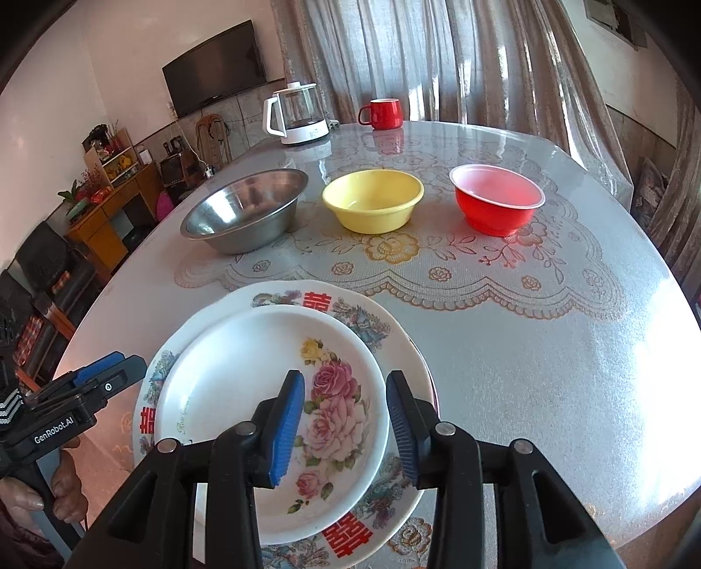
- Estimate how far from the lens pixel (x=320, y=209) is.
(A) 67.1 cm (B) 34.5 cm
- (B)
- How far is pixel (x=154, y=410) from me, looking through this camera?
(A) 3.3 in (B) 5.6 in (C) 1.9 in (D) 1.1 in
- (B)
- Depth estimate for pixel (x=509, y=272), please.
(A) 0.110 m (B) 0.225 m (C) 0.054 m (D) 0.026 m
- (B)
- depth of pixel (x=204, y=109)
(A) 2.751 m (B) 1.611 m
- (B)
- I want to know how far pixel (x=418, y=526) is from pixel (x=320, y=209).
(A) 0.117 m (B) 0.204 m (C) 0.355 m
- (C)
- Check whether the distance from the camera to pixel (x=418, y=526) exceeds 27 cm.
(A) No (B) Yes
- (A)
